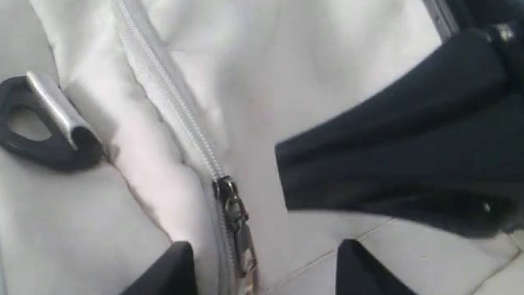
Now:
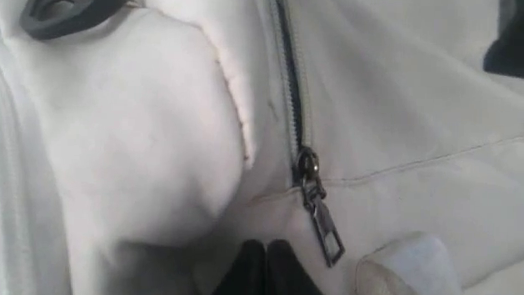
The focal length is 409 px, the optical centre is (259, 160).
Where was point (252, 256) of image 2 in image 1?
on the gripper
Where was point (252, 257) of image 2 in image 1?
on the gripper
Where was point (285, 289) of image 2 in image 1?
on the gripper
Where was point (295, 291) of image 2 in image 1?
on the gripper
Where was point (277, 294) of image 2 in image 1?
on the gripper
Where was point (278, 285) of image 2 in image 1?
on the gripper
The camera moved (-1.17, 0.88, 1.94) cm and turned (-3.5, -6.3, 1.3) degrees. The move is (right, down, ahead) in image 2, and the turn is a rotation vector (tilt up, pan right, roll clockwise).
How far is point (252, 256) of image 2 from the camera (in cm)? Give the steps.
Same point in image 1: it moves with the camera, so can't triangulate
Estimated depth ≈ 10.3 cm
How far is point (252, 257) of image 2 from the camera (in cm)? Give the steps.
Same point in image 1: it moves with the camera, so can't triangulate
Estimated depth ≈ 10.3 cm
